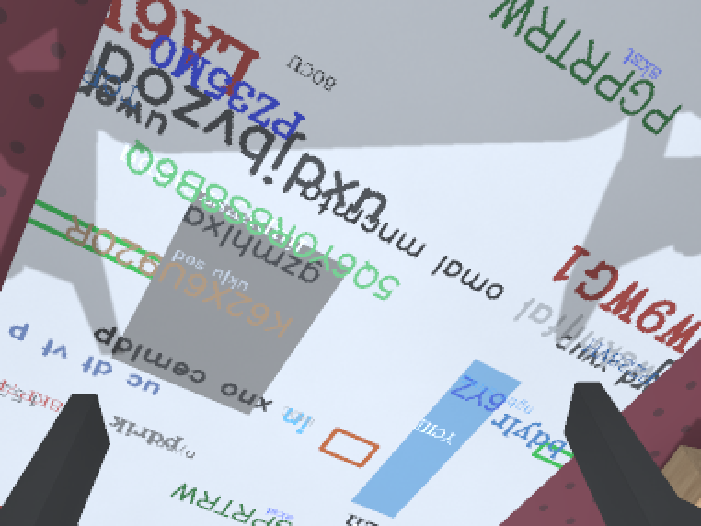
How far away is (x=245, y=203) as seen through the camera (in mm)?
130

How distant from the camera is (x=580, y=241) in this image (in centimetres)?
13.8

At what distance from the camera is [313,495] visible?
0.565ft

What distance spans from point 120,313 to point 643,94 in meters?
0.116

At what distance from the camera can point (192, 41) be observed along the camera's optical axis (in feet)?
0.378

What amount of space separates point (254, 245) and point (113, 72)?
0.042m

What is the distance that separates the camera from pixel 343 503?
17.4 centimetres

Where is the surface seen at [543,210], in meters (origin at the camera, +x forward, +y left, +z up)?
(0.134, -0.040, 0.011)

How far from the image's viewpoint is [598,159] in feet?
0.424

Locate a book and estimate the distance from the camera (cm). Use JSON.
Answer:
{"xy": [379, 247], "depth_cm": 13.6}

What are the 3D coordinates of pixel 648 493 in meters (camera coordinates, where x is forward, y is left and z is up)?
(0.106, -0.050, -0.039)

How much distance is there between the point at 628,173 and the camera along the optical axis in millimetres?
131

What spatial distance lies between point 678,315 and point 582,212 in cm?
3.8

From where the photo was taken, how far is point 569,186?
132 millimetres
